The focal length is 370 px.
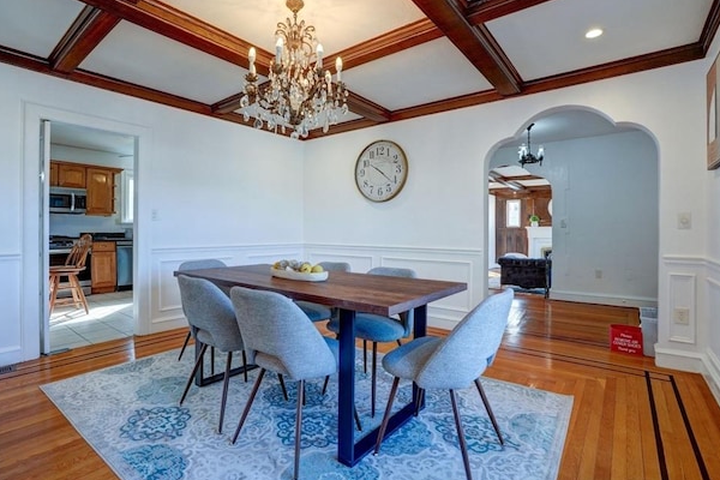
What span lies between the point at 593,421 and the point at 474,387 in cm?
71

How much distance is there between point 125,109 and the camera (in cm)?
348

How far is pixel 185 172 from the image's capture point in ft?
13.0

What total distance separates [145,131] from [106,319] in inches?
89.6

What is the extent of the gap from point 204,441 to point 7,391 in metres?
1.61

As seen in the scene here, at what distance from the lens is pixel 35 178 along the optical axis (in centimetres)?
299

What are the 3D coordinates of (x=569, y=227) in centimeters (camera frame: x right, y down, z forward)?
(333, -20, 593)

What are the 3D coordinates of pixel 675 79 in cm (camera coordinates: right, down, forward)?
(243, -124, 287)

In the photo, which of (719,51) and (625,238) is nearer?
(719,51)

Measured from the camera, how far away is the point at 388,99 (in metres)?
3.84

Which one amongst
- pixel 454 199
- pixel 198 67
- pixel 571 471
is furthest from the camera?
pixel 454 199

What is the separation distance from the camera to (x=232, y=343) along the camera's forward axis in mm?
2066

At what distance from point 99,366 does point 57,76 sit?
243 centimetres

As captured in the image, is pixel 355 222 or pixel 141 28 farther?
pixel 355 222

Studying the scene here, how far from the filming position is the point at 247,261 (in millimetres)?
4618

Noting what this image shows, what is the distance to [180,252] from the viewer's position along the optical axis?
3947 millimetres

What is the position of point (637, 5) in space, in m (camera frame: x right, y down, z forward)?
(1.66, -1.41, 2.22)

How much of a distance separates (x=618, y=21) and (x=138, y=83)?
3890mm

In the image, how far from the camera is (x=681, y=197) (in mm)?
2891

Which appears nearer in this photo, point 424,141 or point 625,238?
point 424,141

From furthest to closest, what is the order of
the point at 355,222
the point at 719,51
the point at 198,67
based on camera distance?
the point at 355,222 → the point at 198,67 → the point at 719,51

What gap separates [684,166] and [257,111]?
3.83 meters

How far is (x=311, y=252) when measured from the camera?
528cm
